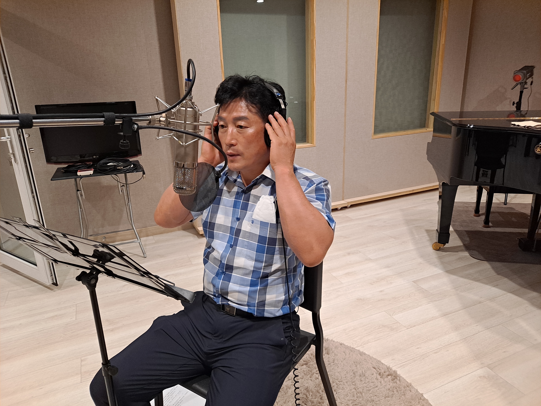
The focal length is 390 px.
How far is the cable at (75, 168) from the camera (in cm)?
281.2
